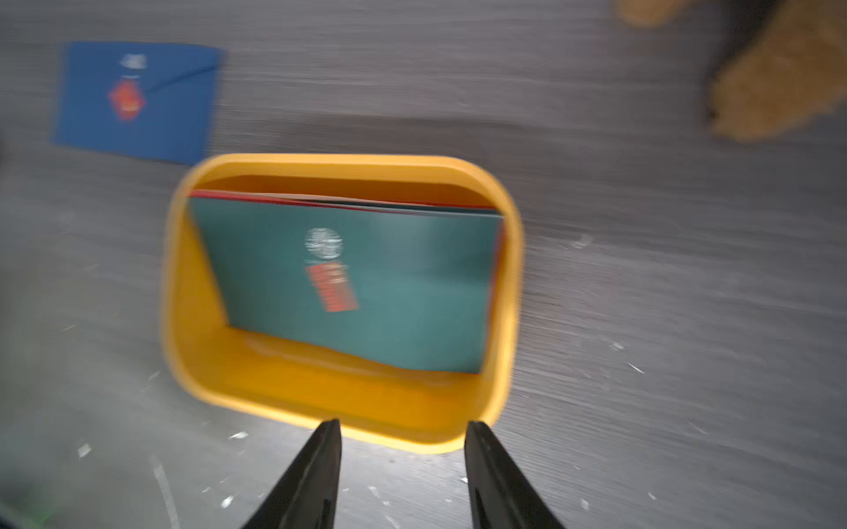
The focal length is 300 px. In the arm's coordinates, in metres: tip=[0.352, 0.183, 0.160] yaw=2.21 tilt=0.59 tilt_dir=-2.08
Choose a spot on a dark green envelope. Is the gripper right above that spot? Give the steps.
Dark green envelope: at (366, 283)
Spot straight below the gripper: (456, 359)
Gap right in the image: about -0.055 m
Gap up in the image: about 0.046 m
Image right, in the arm's axes = (cos(yaw), sin(yaw)) = (cos(2.21), sin(2.21)) = (-0.597, 0.803)
Image up, in the arm's axes = (-sin(yaw), cos(yaw)) = (-0.803, -0.597)
Move = gap right * image right + gap up * image up = -0.055 * (-0.597, 0.803) + 0.046 * (-0.803, -0.597) = (-0.004, -0.072) m
Goal = tip + move = (0.352, 0.183) + (-0.004, -0.072) = (0.348, 0.111) m
Length of the move = sqrt((-0.004)^2 + (-0.072)^2) = 0.072 m
Lined up (within 0.02 m)? 0.072 >= 0.02, so no
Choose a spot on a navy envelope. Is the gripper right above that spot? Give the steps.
Navy envelope: at (137, 100)
Spot straight below the gripper: (456, 359)
Gap right in the image: about -0.343 m
Gap up in the image: about 0.229 m
Image right, in the arm's axes = (cos(yaw), sin(yaw)) = (cos(2.21), sin(2.21)) = (-0.597, 0.803)
Image up, in the arm's axes = (-sin(yaw), cos(yaw)) = (-0.803, -0.597)
Move = gap right * image right + gap up * image up = -0.343 * (-0.597, 0.803) + 0.229 * (-0.803, -0.597) = (0.021, -0.412) m
Goal = tip + move = (0.352, 0.183) + (0.021, -0.412) = (0.373, -0.229) m
Length of the move = sqrt(0.021^2 + (-0.412)^2) = 0.413 m
Lined up (within 0.02 m)? 0.413 >= 0.02, so no
